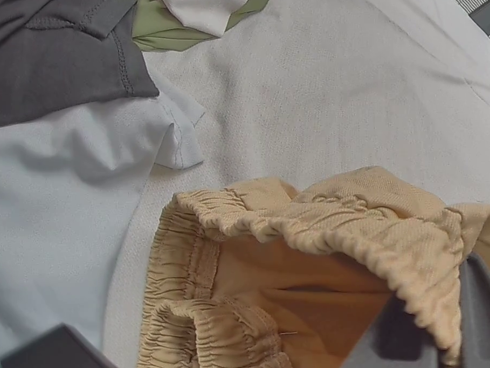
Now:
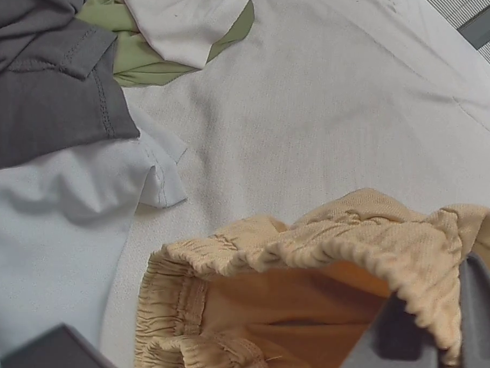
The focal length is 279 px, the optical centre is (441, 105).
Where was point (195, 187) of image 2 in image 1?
[212, 150]
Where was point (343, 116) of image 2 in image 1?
[358, 90]
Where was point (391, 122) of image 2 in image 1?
[405, 98]
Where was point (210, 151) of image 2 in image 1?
[228, 116]
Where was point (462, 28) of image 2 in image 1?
[472, 14]
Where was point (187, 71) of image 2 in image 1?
[206, 38]
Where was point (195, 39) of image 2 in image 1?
[215, 7]
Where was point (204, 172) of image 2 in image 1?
[221, 136]
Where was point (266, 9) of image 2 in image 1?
out of view
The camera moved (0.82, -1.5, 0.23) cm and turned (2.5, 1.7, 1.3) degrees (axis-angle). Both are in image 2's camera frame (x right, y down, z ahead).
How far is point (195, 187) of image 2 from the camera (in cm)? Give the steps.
Match in image 1: (212, 150)
Lens distortion: too large to triangulate
Depth: about 15.1 cm
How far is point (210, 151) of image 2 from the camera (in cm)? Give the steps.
Match in image 1: (228, 116)
Lens distortion: too large to triangulate
Depth: about 17.3 cm
